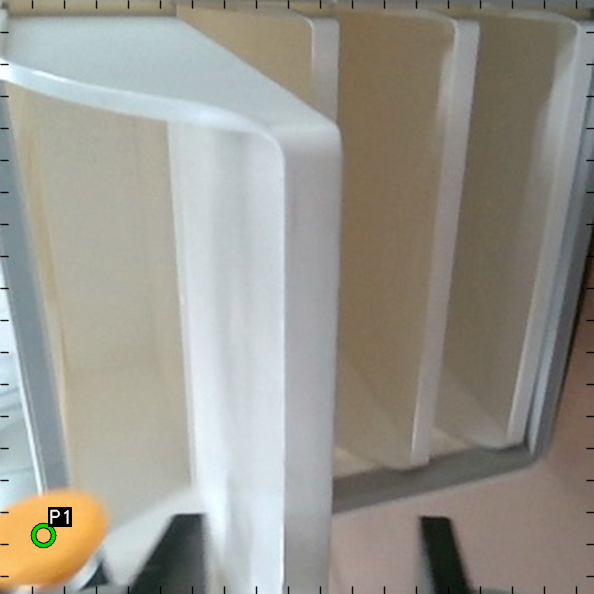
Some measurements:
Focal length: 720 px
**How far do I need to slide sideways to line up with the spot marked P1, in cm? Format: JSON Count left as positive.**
{"left_cm": 8.0}

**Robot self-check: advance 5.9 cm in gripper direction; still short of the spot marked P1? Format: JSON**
{"value": false}

